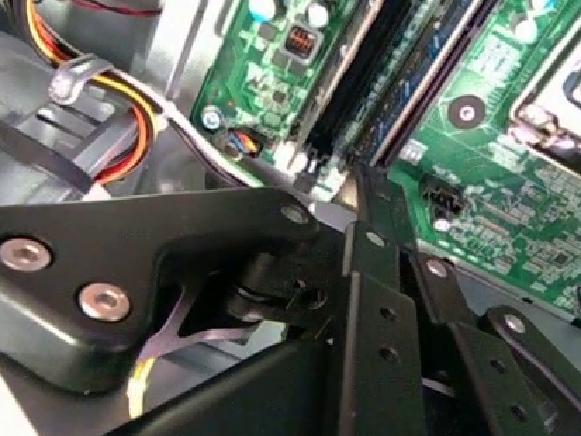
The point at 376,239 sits 12 centimeters from the camera.
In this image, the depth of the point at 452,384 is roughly 9 centimeters.
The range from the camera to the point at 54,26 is 20 centimeters.
